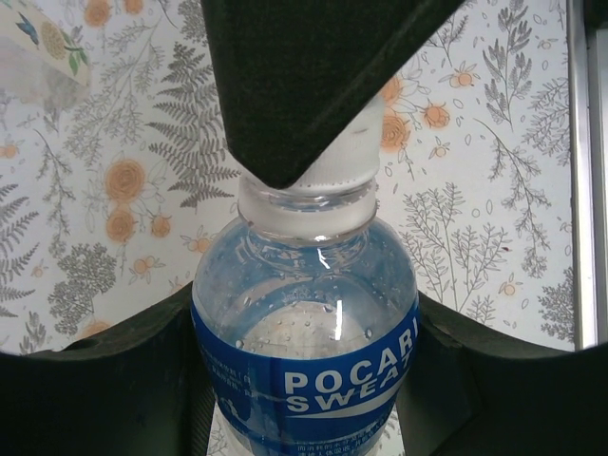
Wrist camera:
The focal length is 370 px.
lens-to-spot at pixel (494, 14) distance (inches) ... 12.0
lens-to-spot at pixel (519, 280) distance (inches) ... 10.9
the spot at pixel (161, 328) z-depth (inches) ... 3.2
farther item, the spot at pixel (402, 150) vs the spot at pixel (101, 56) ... spot at pixel (101, 56)
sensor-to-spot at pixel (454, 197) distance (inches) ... 11.5
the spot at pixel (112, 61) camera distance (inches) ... 14.0
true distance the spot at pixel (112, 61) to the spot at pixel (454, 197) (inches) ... 13.3
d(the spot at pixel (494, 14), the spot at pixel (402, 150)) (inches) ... 5.4
